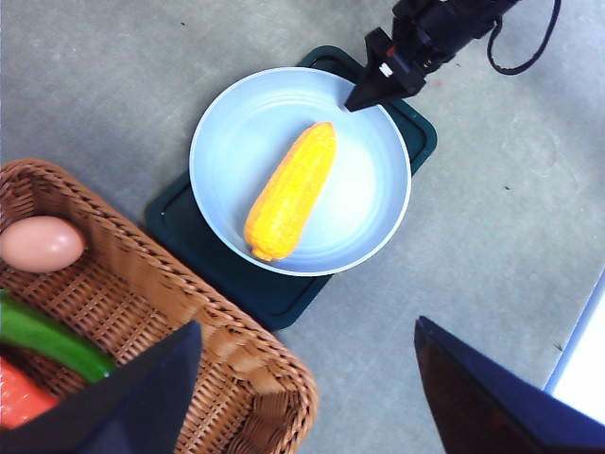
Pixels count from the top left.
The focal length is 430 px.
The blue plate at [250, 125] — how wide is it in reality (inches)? That'd be about 8 in.
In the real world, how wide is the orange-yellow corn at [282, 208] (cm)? Around 4 cm across.
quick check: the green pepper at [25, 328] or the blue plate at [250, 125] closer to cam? The green pepper is the nearer one.
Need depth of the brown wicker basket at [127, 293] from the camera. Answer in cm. The camera is 36 cm from the brown wicker basket at [127, 293].
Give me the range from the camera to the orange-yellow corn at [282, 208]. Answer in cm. Roughly 36 cm from the viewpoint.
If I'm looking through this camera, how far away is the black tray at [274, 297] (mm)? I'd say 381 mm.
